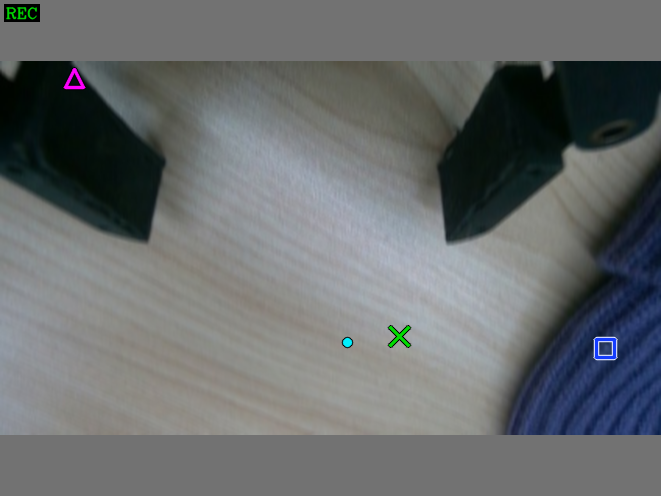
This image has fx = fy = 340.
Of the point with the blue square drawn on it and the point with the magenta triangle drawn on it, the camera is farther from the point with the blue square drawn on it.
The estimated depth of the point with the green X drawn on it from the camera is 4.8 in.
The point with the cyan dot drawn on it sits 4.8 in from the camera.
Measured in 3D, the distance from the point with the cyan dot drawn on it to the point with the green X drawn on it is 0.8 in.
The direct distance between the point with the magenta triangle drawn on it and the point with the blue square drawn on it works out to 6.3 in.
